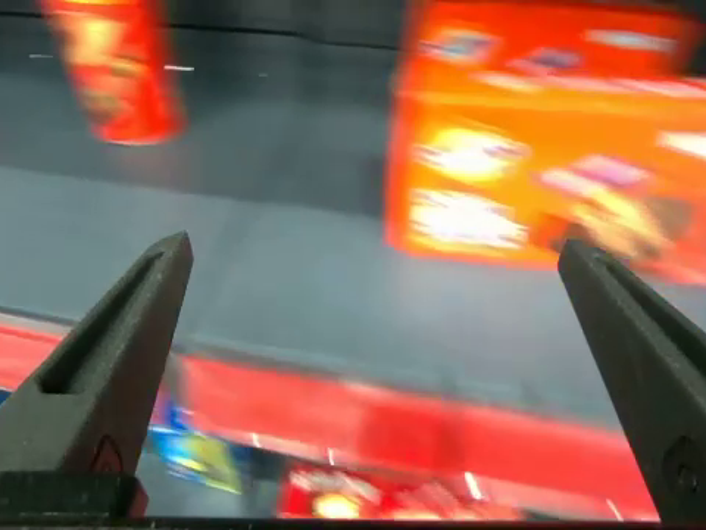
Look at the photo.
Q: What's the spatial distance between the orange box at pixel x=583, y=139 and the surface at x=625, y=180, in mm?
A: 39 mm
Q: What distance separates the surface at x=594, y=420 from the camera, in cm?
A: 23.3 cm
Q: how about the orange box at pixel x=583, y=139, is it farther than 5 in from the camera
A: Yes
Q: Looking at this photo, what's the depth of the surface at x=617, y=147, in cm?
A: 27.0 cm
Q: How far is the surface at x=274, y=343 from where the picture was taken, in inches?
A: 10.2 in
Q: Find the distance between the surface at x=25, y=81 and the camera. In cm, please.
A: 48.9 cm
